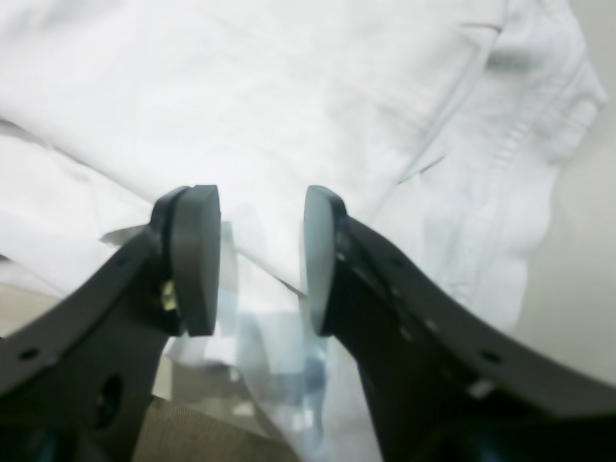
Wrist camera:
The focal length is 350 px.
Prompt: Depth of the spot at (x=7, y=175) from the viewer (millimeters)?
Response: 174 mm

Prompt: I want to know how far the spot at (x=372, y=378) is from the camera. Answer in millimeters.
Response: 81 mm

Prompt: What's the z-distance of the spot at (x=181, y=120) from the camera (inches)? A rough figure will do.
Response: 6 in

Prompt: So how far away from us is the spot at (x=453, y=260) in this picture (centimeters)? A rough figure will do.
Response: 16 cm

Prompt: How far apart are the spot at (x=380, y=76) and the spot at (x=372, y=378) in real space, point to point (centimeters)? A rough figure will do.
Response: 13 cm

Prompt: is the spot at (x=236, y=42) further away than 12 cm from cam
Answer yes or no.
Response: yes

